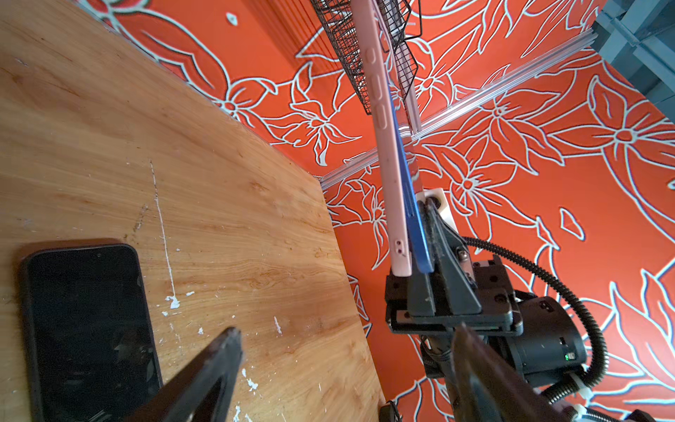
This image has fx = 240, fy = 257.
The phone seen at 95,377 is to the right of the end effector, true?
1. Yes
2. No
2
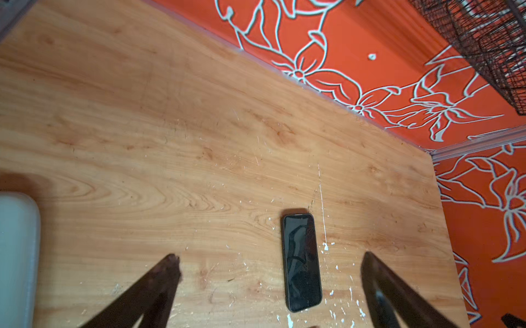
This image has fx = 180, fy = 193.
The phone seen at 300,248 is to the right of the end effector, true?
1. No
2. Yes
2
